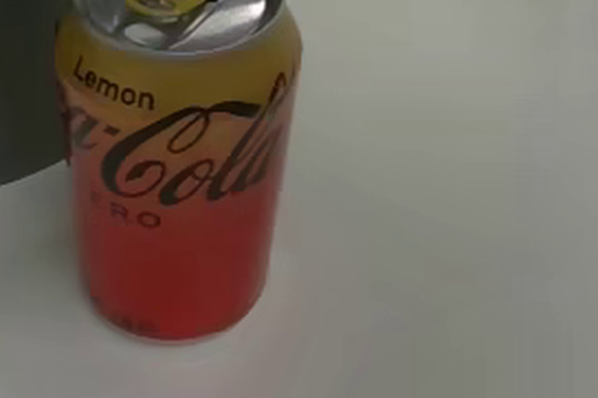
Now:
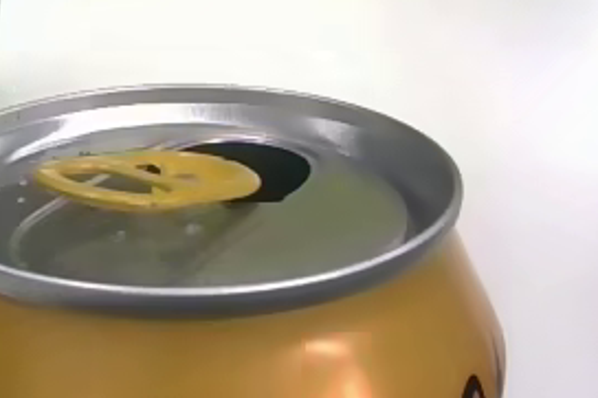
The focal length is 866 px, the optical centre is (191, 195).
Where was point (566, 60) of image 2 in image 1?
out of view
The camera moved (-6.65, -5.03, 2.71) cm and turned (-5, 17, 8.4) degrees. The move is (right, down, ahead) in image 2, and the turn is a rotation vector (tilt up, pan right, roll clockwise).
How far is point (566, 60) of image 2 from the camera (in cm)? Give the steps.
Match in image 1: out of view, so can't triangulate
Depth by eye ≈ 40.5 cm
